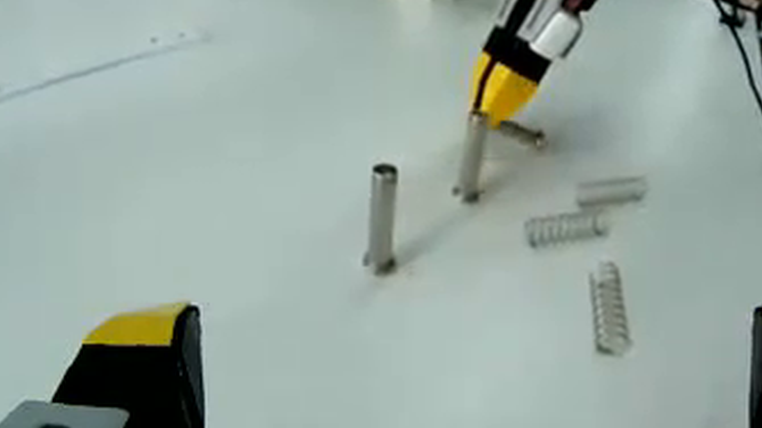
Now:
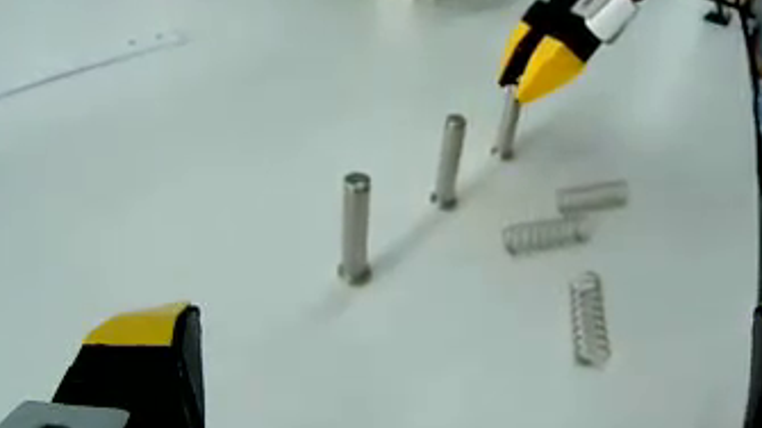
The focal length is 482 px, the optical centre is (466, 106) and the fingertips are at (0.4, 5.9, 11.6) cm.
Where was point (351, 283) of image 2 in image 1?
[375, 272]
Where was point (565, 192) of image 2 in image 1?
[585, 186]
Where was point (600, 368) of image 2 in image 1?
[620, 358]
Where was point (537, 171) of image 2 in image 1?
[560, 166]
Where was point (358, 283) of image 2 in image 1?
[382, 273]
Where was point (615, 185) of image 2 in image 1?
[634, 180]
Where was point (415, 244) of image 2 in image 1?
[437, 237]
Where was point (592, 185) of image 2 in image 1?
[611, 180]
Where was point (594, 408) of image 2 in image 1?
[613, 397]
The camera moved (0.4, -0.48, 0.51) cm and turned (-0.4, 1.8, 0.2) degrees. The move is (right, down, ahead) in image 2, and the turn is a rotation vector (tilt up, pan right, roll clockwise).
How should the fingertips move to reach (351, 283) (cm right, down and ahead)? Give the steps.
Same point in image 1: (375, 272)
Lens distortion: too large to triangulate
Depth ≈ 21.8 cm
Right of the camera ≈ -5.6 cm
Down from the camera ≈ 8.6 cm
Offset = (right, down, depth) − fingertips = (-5.6, 8.6, 21.8) − (0.4, 5.9, 11.6) = (-6.0, 2.7, 10.2) cm
Is that point where the fingertips would close? no
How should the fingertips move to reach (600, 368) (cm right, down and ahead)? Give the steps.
Same point in image 1: (620, 358)
Lens distortion: too large to triangulate
Depth ≈ 19.0 cm
Right of the camera ≈ 6.1 cm
Down from the camera ≈ 12.0 cm
Offset = (right, down, depth) − fingertips = (6.1, 12.0, 19.0) − (0.4, 5.9, 11.6) = (5.7, 6.1, 7.4) cm
Is that point where the fingertips would close? no
